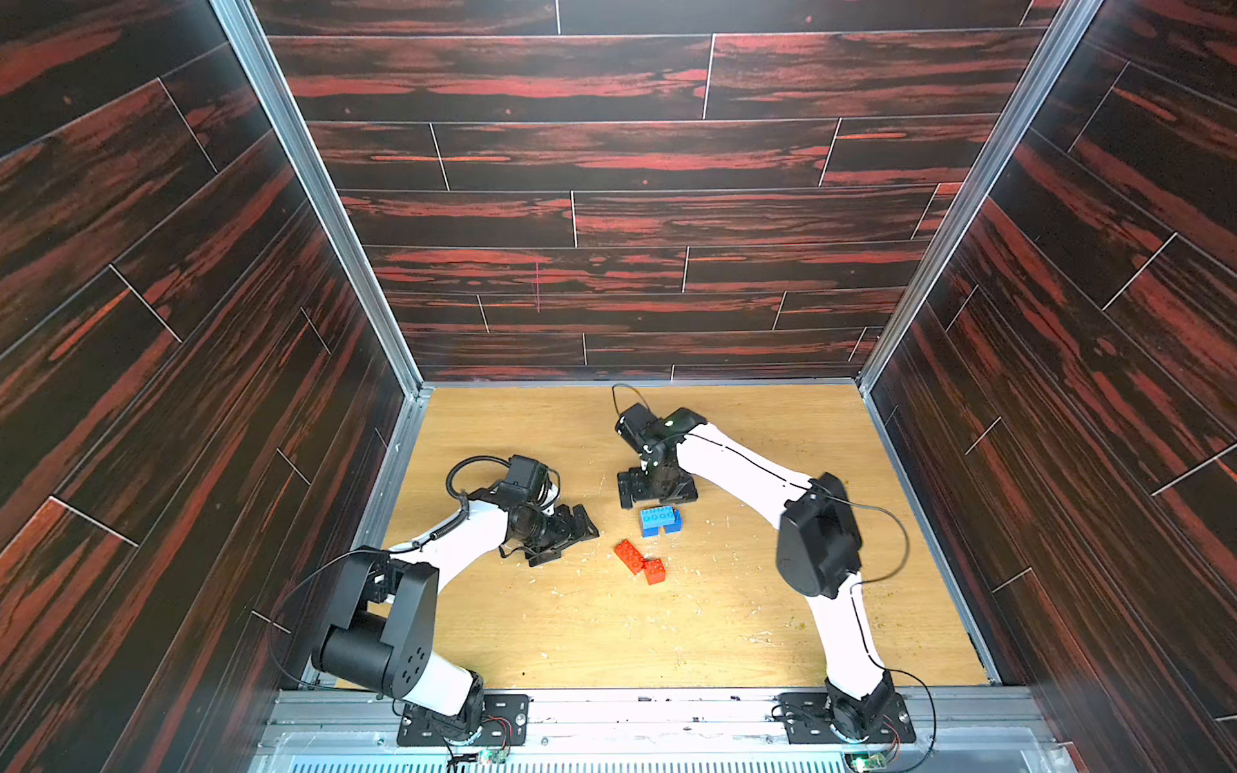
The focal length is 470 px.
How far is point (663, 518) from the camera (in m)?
0.925
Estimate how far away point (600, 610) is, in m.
0.867
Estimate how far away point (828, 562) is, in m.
0.551
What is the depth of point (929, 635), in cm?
84.5
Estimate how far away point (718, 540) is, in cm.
95.1
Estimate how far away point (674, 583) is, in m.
0.901
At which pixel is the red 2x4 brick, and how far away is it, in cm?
(632, 559), 91.0 cm
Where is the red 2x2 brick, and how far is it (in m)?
(656, 571), 0.874 m
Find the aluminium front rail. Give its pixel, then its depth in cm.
(727, 732), 74.5 cm
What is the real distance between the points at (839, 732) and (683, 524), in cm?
41.7
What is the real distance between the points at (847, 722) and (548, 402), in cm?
86.4
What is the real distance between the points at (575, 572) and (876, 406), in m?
0.892
